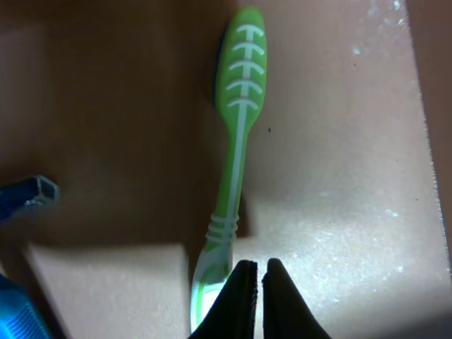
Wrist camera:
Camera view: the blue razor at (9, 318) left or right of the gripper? Left
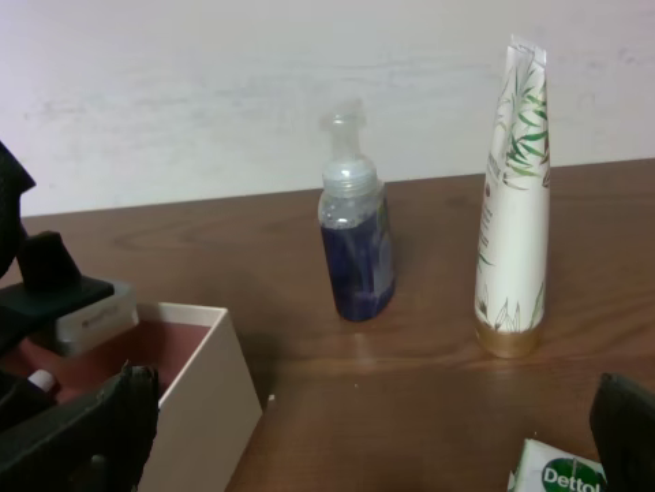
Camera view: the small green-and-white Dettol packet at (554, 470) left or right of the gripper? Right
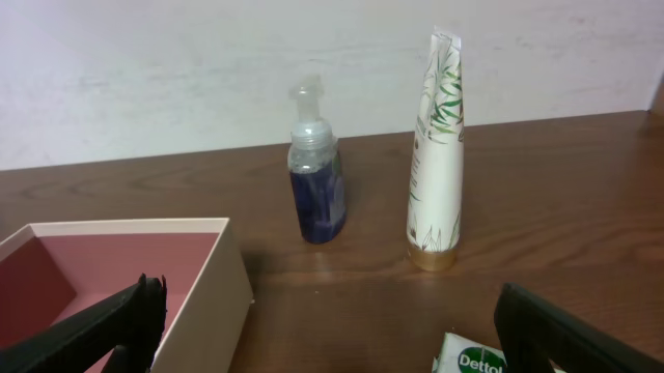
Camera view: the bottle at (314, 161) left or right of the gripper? Left
